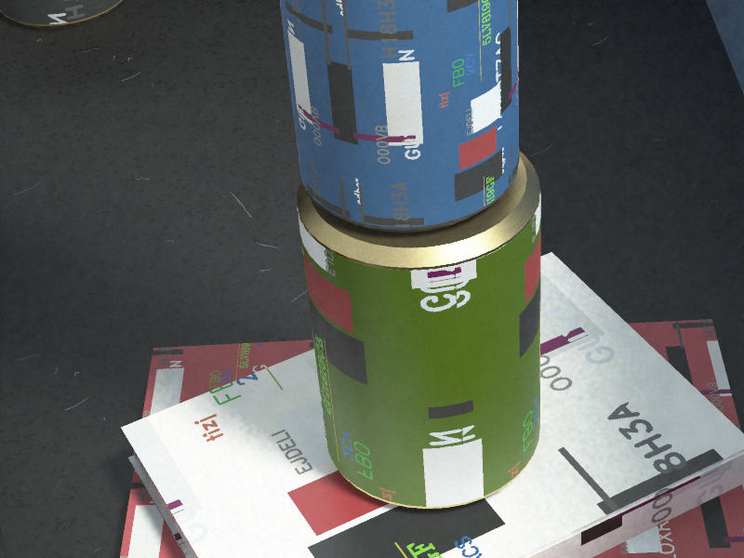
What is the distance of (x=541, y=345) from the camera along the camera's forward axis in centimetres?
57.0

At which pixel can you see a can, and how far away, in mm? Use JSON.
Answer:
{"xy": [429, 348], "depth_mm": 462}

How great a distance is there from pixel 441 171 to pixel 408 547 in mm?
136

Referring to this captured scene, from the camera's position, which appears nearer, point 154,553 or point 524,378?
point 524,378

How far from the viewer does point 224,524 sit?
1.684 ft

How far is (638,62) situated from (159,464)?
350 mm

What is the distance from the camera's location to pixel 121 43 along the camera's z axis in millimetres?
811

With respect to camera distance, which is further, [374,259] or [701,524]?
[701,524]

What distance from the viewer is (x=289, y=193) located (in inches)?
27.48

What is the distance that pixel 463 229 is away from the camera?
0.448 meters

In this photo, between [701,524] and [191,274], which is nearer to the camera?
[701,524]

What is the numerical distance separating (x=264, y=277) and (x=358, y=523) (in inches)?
6.69

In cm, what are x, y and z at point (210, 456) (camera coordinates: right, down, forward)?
(-5.6, 6.2, 53.8)

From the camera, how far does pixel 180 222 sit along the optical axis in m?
0.687

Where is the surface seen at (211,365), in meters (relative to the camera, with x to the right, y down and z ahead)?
(-0.062, 0.033, 0.599)

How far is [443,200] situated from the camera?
0.438 metres

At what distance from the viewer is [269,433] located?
0.544m

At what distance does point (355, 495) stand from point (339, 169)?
0.434ft
